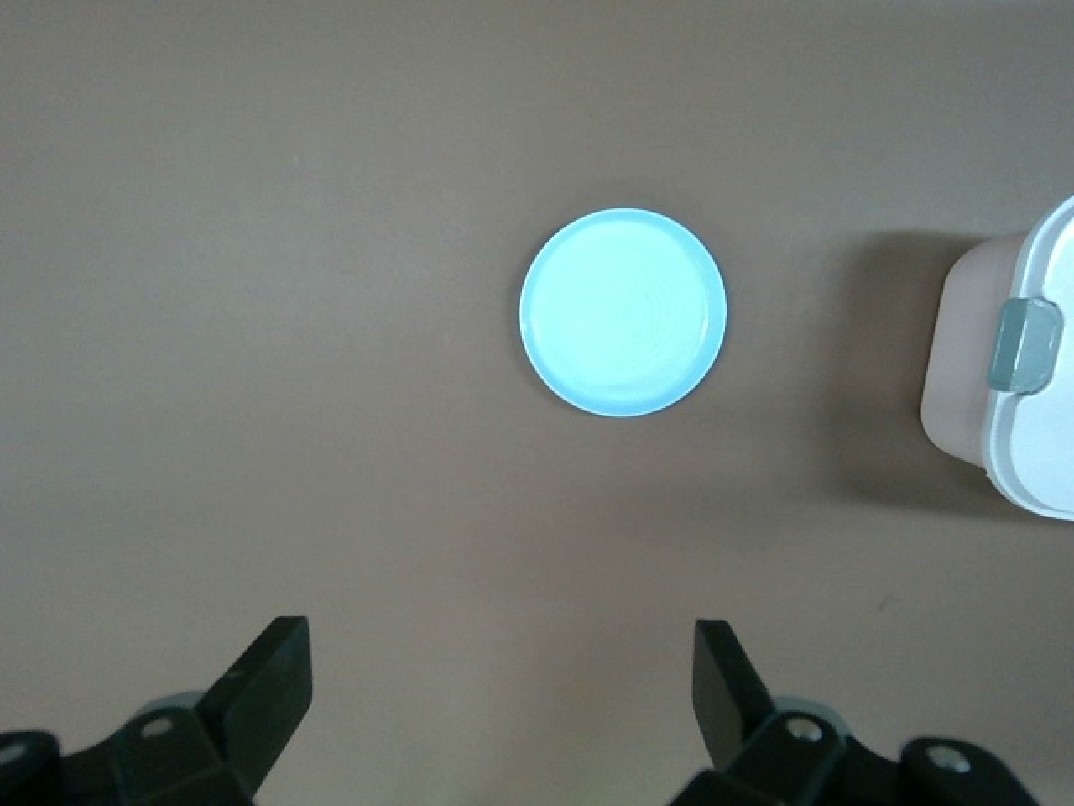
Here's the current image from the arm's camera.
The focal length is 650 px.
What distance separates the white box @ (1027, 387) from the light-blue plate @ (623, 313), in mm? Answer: 311 mm
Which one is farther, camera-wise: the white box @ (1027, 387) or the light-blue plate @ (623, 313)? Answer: The light-blue plate
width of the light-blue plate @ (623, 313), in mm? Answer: 185 mm
